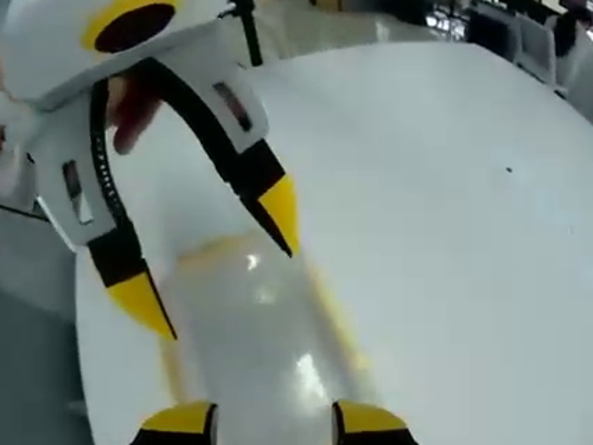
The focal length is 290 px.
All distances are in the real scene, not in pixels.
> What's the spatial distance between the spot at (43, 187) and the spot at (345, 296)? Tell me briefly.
Somewhere around 23.3 centimetres.
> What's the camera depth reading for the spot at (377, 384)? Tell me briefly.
Somewhere near 19.9 centimetres.
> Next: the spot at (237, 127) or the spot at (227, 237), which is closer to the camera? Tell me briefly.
The spot at (237, 127) is in front.
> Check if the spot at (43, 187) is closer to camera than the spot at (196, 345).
Yes.
